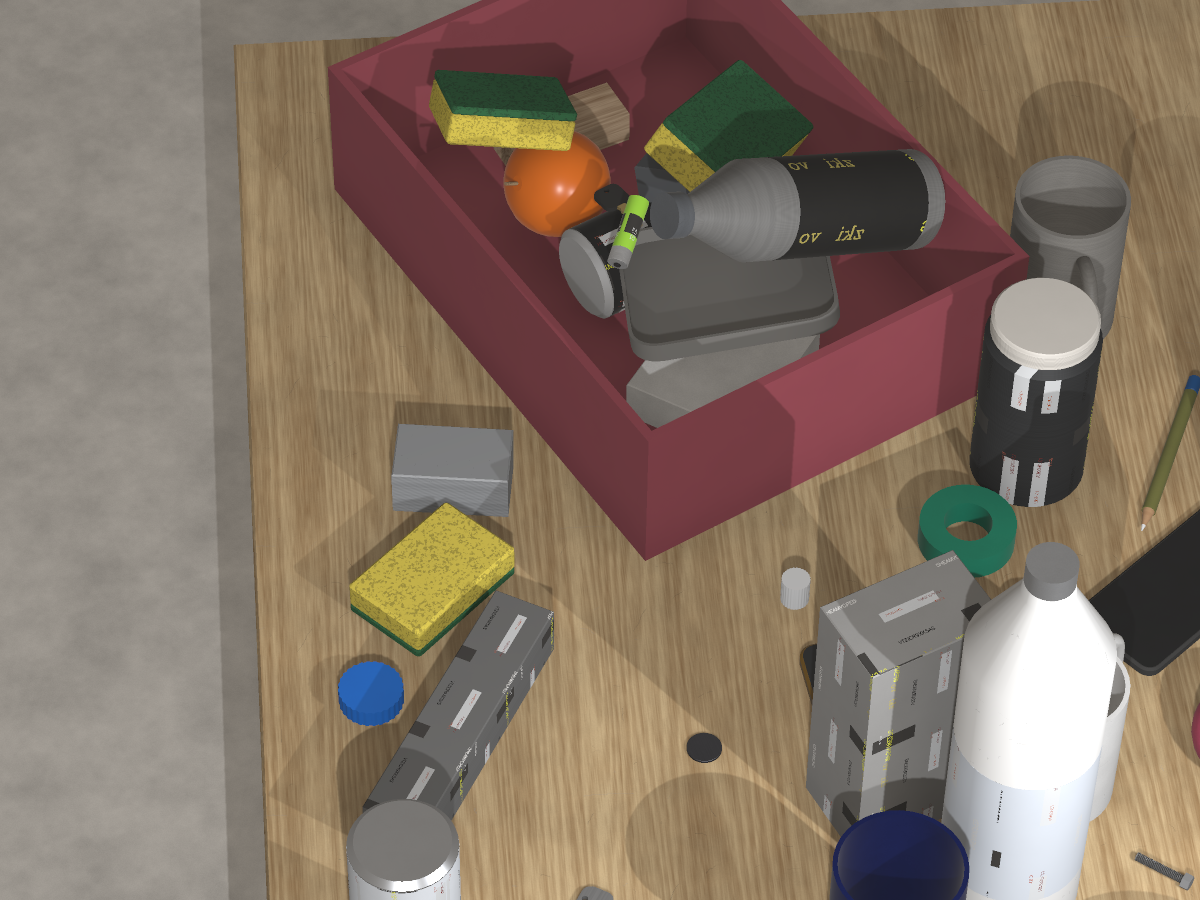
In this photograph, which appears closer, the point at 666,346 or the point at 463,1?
the point at 666,346

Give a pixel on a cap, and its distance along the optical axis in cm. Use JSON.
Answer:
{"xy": [371, 693], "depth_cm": 265.1}

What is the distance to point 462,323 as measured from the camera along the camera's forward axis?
284.8cm

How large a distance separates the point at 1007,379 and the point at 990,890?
0.352 m

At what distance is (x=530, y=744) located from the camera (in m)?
2.643

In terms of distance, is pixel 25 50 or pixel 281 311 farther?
pixel 25 50

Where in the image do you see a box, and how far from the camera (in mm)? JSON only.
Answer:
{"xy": [889, 692], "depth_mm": 2470}

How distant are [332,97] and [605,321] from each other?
0.799 ft

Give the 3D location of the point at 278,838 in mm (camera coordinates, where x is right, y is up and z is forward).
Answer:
(-199, -241, 2594)

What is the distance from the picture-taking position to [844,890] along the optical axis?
2.438 meters

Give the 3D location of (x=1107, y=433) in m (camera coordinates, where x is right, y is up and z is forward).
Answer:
(0.341, 0.011, 2.816)

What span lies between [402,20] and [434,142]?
3.824ft

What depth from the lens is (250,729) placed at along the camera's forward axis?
11.663ft

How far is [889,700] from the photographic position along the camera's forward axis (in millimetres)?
2476

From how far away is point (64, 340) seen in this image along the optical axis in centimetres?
384.1

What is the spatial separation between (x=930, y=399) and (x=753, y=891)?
1.329ft

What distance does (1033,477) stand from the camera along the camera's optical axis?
2.742m

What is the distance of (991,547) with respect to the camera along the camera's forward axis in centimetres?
272.6

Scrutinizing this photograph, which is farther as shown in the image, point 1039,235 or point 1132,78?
point 1132,78
